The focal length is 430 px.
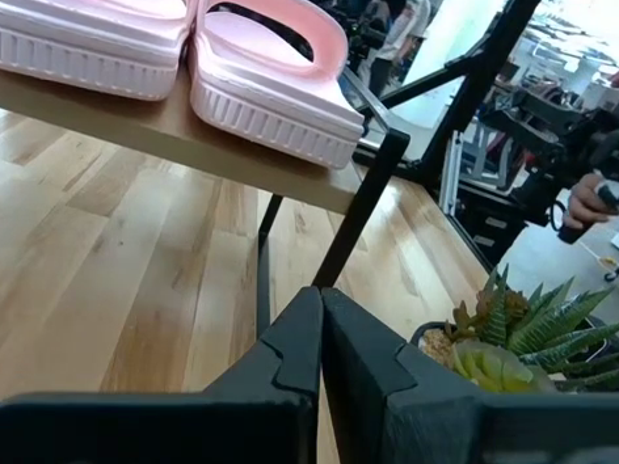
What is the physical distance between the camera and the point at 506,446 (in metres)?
0.037

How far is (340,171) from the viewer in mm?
202

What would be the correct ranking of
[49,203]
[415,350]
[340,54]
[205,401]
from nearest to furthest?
[205,401]
[415,350]
[340,54]
[49,203]

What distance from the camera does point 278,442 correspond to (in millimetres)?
35

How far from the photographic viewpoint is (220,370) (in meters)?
0.268

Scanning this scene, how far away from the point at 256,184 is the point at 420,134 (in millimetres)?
725

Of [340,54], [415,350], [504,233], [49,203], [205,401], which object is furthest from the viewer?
[504,233]

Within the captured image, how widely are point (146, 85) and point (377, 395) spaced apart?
0.503ft

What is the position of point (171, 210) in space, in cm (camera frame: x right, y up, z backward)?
(-13.3, 2.1, -40.1)

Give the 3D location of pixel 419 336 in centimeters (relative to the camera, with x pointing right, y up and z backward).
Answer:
(7.2, -6.9, -28.2)

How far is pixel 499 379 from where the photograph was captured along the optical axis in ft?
0.862

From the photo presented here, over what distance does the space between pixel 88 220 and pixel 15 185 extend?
0.070 meters

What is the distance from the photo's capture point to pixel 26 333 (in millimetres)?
234

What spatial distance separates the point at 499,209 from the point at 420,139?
0.215 meters

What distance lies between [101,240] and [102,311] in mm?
80

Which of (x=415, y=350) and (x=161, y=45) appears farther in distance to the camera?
(x=161, y=45)

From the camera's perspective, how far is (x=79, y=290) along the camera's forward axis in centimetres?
27.7

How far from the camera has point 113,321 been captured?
0.872 ft

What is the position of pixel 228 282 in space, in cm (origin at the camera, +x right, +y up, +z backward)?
(-6.6, -4.1, -34.6)

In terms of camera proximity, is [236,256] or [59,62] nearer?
[59,62]

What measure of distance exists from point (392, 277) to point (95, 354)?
0.314 meters

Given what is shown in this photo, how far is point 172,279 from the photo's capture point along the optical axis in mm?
321

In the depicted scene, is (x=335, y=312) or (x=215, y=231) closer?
(x=335, y=312)
